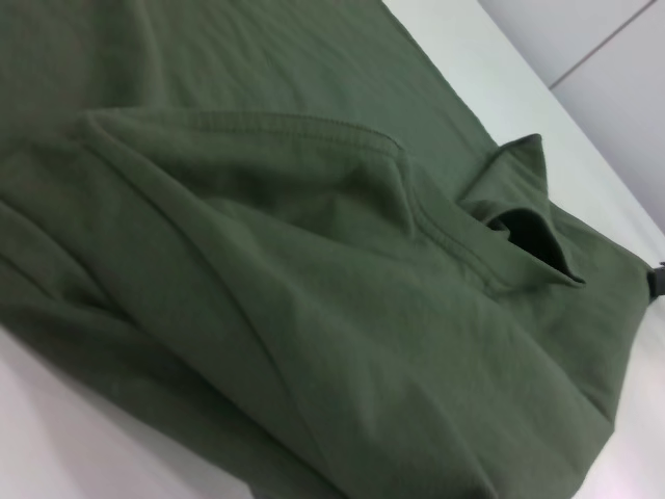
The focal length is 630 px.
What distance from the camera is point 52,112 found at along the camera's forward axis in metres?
0.238

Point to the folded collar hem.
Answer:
[488,244]

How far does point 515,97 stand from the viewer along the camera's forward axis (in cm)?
72.9

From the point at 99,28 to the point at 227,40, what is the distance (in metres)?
0.088

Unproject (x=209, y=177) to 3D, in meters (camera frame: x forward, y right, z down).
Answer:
(0.271, -0.050, -0.033)

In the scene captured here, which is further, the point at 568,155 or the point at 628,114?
the point at 628,114

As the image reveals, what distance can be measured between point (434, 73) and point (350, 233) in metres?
0.303

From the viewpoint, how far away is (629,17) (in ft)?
2.750

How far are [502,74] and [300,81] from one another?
1.453 feet

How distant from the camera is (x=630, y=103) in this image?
859 mm

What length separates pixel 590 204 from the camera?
2.215 feet

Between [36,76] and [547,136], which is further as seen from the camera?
[547,136]

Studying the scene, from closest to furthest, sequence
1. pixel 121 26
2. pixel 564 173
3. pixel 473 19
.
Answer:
pixel 121 26 < pixel 564 173 < pixel 473 19

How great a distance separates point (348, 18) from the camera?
1.642 ft

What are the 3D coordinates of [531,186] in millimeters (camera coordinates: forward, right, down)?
(544, 176, -58)

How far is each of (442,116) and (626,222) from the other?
33.6cm

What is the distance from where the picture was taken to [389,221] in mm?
335

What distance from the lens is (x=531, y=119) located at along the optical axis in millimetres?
713
